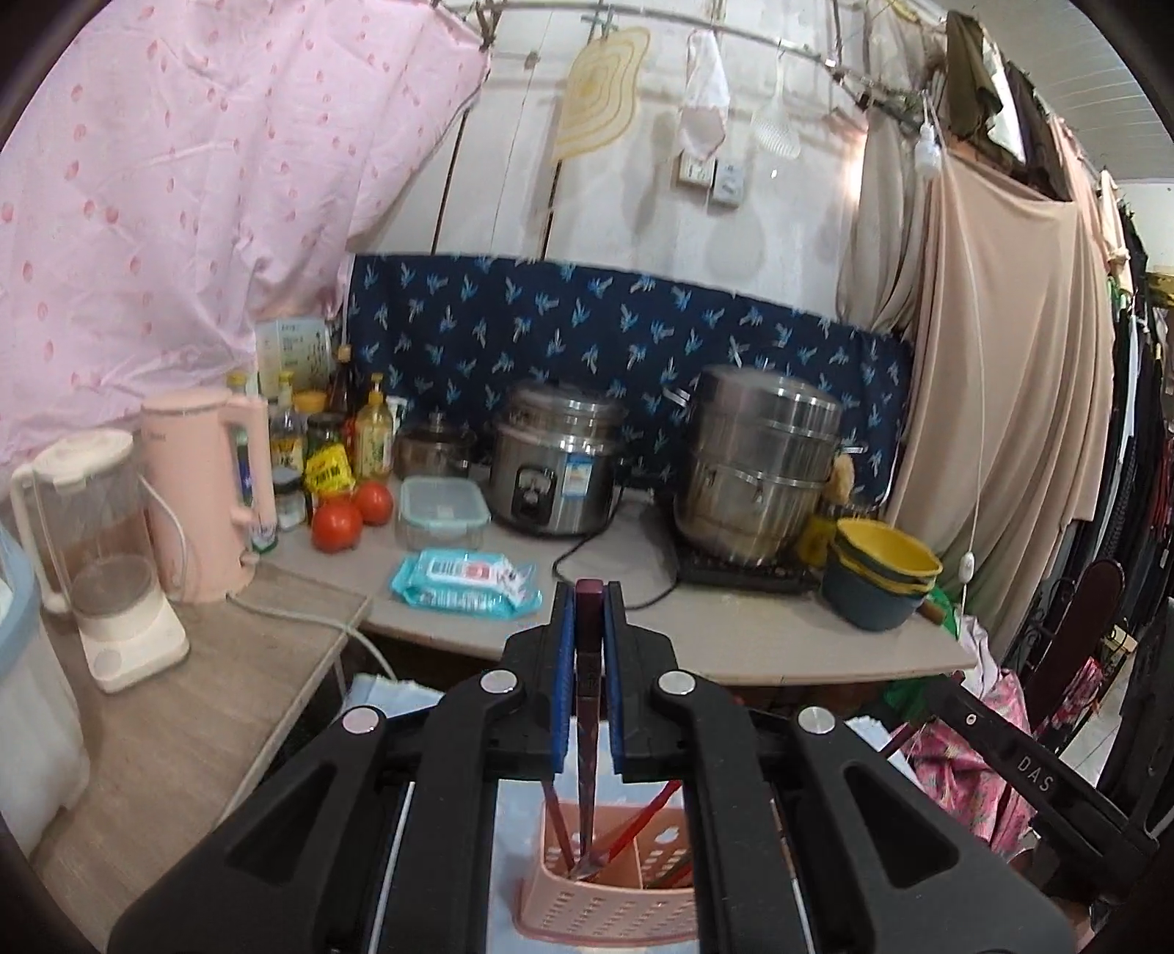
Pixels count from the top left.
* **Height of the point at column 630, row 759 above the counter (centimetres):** 29.8
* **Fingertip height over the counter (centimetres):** 28.7
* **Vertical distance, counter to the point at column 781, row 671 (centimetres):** 0.0
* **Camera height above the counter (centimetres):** 35.7
